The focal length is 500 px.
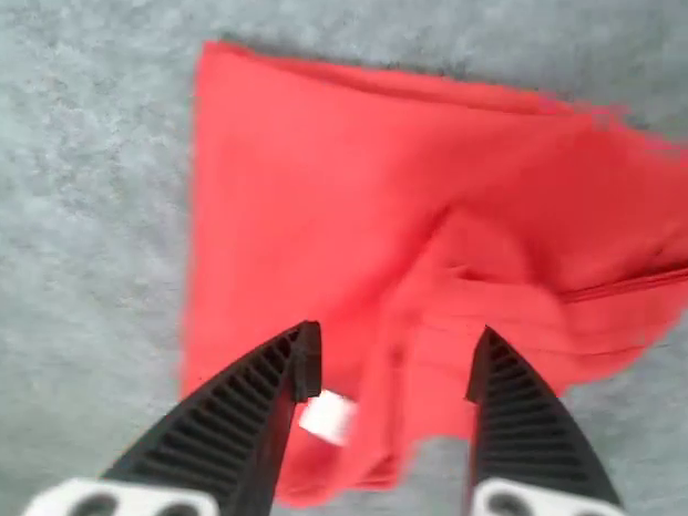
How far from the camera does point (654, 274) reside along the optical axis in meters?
0.188

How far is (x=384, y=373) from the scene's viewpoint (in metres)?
0.204

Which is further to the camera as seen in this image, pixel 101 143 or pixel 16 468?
pixel 16 468

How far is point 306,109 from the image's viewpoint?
17.4 centimetres

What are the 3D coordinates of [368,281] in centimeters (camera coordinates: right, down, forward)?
(0.9, 0.9, 19.3)

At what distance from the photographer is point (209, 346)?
207mm

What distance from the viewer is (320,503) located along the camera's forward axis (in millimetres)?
231

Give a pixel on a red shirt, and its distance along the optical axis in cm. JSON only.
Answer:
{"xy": [322, 212], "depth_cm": 18.7}

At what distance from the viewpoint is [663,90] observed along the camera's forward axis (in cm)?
17.2

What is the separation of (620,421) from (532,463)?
160 mm

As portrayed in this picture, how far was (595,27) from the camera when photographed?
16.7cm

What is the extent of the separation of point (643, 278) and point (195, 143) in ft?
0.573

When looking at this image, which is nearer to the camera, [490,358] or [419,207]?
[490,358]

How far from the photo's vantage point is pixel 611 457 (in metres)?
0.218

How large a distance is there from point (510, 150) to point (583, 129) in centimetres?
2.6

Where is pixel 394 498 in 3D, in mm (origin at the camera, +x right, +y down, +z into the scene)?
(23, 111, 230)

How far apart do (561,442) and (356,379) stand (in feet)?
0.416

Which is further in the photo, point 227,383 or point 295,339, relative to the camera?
point 295,339
